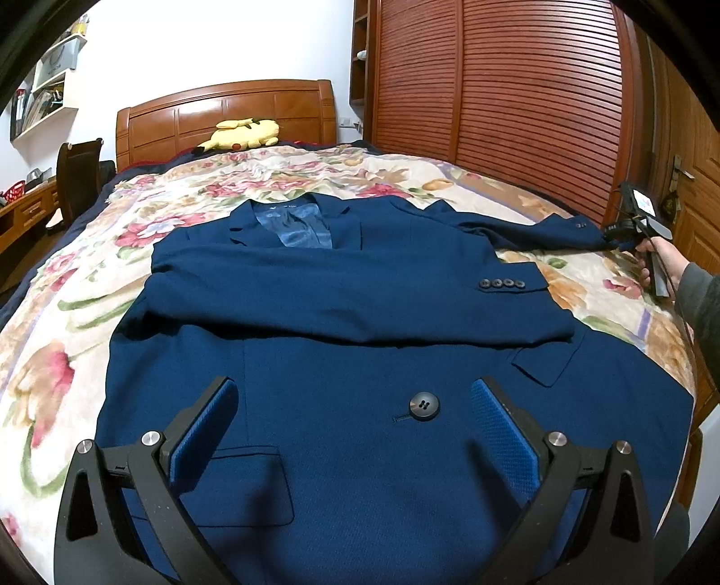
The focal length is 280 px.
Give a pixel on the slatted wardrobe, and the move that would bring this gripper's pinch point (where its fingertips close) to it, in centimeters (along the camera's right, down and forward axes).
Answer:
(518, 99), offset (53.2, -68.6, 46.4)

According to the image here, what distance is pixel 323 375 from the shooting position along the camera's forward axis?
0.18 metres

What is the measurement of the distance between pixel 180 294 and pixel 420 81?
4.264 feet

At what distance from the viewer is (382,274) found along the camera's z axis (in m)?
0.28

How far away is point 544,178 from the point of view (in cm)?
63.8

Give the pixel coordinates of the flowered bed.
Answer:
(59, 324)

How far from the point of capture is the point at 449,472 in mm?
123

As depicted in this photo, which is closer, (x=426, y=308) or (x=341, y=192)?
(x=426, y=308)

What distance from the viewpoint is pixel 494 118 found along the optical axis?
0.71m

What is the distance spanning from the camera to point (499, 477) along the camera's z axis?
11.6 centimetres

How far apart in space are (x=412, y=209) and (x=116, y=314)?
1.486 ft

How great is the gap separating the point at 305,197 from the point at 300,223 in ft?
0.41

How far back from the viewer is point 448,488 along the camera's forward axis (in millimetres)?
115

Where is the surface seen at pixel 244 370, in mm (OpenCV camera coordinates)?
(-75, 48, 179)

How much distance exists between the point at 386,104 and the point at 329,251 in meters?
1.33

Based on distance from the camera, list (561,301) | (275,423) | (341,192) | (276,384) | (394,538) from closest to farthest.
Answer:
(394,538)
(275,423)
(276,384)
(561,301)
(341,192)

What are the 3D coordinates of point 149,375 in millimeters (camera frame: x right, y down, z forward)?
(-154, 56, 164)

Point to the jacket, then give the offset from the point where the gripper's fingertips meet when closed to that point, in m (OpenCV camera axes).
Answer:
(383, 428), offset (0.018, 0.038, 0.017)

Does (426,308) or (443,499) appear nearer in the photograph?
(443,499)

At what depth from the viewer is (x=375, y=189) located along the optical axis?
61.3cm
